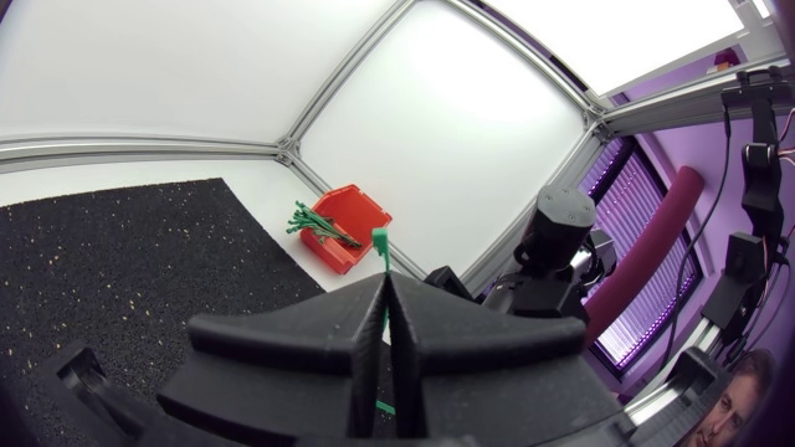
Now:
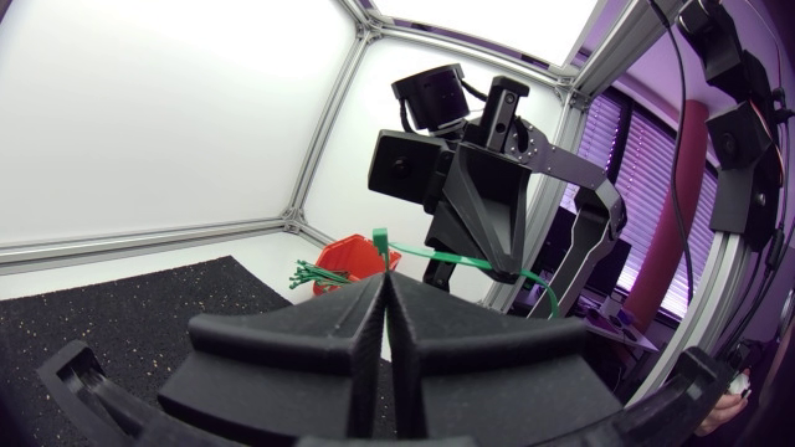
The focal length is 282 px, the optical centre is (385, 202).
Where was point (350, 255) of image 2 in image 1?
[343, 204]
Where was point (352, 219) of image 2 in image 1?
[349, 168]
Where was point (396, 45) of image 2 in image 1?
[447, 11]
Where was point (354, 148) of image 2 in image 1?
[372, 96]
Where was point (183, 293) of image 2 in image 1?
[167, 216]
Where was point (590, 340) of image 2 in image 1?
hidden
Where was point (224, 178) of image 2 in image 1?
[233, 92]
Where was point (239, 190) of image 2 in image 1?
[244, 108]
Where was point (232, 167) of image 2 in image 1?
[246, 82]
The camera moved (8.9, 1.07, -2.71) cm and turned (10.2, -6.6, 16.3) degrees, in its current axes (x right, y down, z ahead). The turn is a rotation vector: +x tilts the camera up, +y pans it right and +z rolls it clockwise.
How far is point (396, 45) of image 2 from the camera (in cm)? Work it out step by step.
Match in image 1: (447, 11)
Lens distortion: too large to triangulate
Depth ~ 84.9 cm
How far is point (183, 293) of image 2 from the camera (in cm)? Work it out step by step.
Match in image 1: (167, 216)
Lens distortion: too large to triangulate
Depth ~ 38.4 cm
